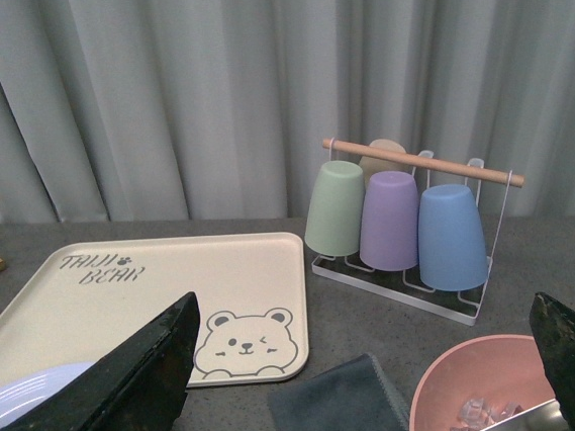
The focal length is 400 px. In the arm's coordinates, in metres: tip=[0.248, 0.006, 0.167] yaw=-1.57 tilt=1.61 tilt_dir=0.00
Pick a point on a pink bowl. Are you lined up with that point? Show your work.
Pink bowl: at (495, 368)
Spot straight below the gripper: below the image
Offset right in the image ≈ 0.138 m
Offset up in the image ≈ 0.172 m
Image right, in the arm's axes = (cos(yaw), sin(yaw)) = (cos(-1.57), sin(-1.57)) = (0.001, -1.000)
Image up, in the arm's axes = (-sin(yaw), cos(yaw)) = (1.000, 0.001)
Move = offset right × image right + offset up × image up = 0.138 × (0.001, -1.000) + 0.172 × (1.000, 0.001) = (0.172, -0.138) m
Target = tip + move = (0.248, 0.006) + (0.172, -0.138) = (0.420, -0.132) m
Length of the move = √(0.172² + (-0.138)²) = 0.221 m
Lined up (within 0.02 m)? 0.221 ≥ 0.02, so no
